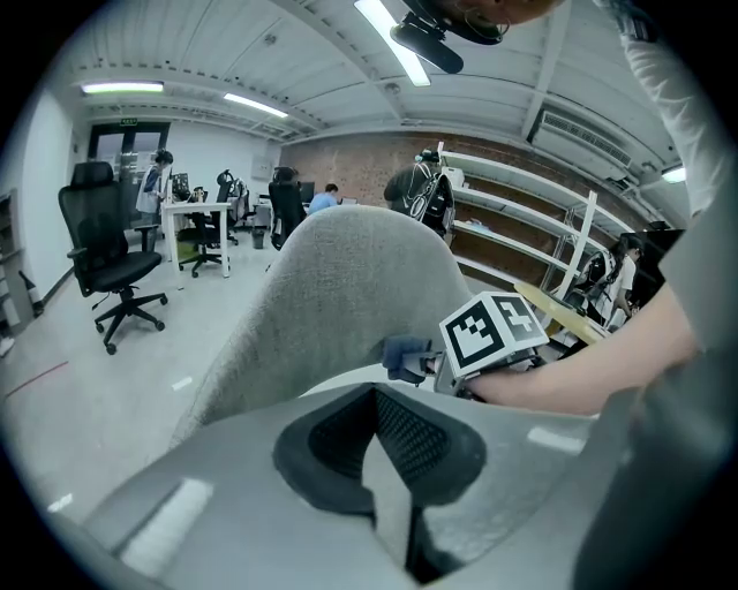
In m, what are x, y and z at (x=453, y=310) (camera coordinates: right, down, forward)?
(0.153, 0.024, 0.303)

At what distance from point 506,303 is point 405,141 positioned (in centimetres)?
342.1

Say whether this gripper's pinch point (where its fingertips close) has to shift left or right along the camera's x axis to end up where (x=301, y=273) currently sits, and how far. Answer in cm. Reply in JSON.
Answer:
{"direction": "left", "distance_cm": 8.8}

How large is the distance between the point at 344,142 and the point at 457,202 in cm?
259.1

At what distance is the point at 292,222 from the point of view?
141.2cm

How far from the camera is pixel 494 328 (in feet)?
0.44

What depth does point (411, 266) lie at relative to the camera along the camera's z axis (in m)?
0.28

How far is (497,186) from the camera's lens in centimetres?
185.0

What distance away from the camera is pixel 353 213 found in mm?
223

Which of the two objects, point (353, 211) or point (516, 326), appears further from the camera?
point (353, 211)

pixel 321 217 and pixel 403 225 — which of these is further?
pixel 403 225

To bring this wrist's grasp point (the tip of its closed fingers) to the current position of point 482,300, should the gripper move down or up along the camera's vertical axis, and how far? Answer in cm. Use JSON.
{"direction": "up", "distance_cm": 5.1}

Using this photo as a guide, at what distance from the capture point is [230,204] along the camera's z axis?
4.061 ft

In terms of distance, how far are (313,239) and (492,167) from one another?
2440 mm

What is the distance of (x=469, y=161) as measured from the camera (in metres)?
1.59

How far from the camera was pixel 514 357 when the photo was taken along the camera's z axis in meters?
0.13

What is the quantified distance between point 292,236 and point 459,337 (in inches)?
8.37

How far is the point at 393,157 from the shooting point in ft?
8.12

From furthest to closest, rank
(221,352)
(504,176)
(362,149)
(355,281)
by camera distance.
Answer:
1. (362,149)
2. (504,176)
3. (355,281)
4. (221,352)

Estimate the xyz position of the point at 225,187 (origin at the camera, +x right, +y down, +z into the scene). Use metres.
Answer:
(-1.561, -1.190, 1.362)

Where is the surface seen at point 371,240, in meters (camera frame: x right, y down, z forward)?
(0.002, -0.082, 0.243)

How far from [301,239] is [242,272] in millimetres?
2017

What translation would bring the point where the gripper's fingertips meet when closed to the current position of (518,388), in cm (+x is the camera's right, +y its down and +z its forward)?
(12.3, 2.8, 0.6)

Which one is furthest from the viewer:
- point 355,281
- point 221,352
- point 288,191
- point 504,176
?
point 504,176

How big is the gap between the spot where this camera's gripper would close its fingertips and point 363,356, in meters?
0.19

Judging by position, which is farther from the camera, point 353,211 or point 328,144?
point 328,144

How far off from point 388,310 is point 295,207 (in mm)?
1500
